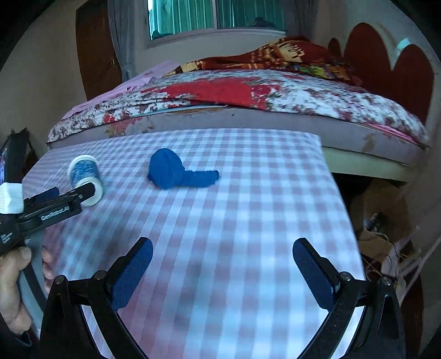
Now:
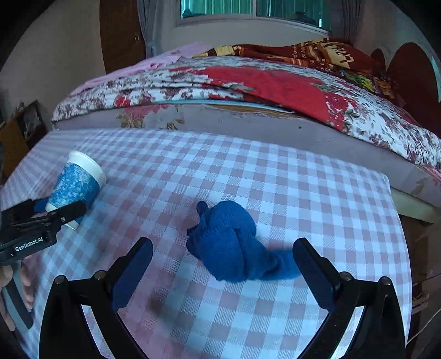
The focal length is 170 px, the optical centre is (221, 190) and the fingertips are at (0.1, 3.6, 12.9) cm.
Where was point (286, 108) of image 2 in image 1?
[221, 104]
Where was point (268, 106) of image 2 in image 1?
[209, 105]
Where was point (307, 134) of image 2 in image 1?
[239, 118]
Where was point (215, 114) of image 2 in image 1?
[174, 118]
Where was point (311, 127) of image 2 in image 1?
[241, 112]
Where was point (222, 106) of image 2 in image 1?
[177, 112]
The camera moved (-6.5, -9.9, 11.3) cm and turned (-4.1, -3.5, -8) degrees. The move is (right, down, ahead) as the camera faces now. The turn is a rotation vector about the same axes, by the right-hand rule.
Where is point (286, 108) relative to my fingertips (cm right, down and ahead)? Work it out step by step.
Same point in image 1: (221, 104)
Lens distortion: too large to triangulate
Depth ~ 27.4 cm
Right of the camera ~ 12.1 cm
Down from the camera ~ -15.2 cm
From the fingertips = (right, down, depth) - fingertips = (12.1, -15.2, 27.4) - (0.1, 3.6, 12.9) = (12.0, -18.8, 14.5) cm
Would the fingertips close on that exact spot? no
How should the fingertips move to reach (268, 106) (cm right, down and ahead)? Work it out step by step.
Same point in image 1: (209, 105)
Lens distortion: too large to triangulate
Depth ~ 28.1 cm
Right of the camera ~ 8.7 cm
Down from the camera ~ -15.7 cm
From the fingertips = (right, down, depth) - fingertips = (8.7, -15.7, 28.1) - (0.1, 3.6, 12.9) = (8.6, -19.3, 15.2) cm
Would the fingertips close on that exact spot? no
